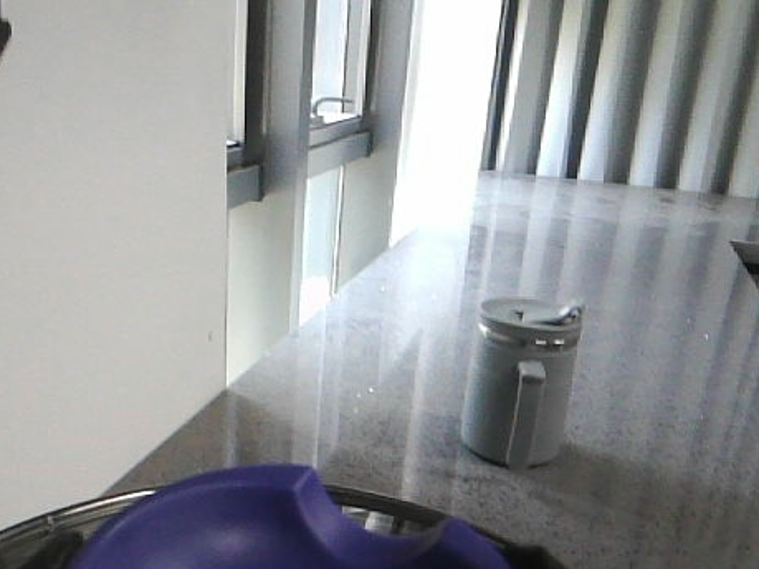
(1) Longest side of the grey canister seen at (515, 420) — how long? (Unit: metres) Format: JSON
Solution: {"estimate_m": 0.144}
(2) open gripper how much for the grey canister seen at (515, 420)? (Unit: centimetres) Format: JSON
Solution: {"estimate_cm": 8.2}
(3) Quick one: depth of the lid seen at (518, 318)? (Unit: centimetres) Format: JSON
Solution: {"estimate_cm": 68.0}
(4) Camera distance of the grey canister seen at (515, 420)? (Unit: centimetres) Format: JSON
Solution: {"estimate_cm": 66.1}
